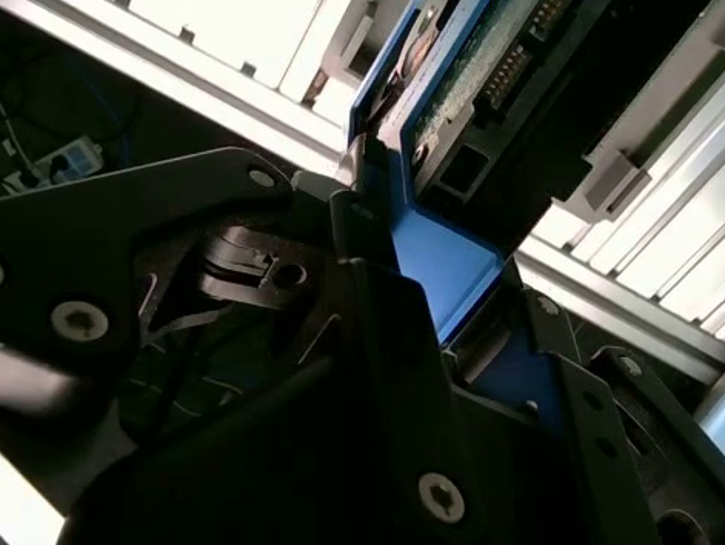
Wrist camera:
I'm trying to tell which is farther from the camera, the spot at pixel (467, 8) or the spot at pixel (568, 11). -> spot at pixel (467, 8)
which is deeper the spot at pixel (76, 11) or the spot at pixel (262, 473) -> spot at pixel (76, 11)
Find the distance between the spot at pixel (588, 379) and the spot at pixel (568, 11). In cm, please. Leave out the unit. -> 6.6
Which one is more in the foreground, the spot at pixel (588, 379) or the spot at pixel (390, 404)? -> spot at pixel (390, 404)
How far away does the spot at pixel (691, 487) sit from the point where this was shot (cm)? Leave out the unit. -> 10.0
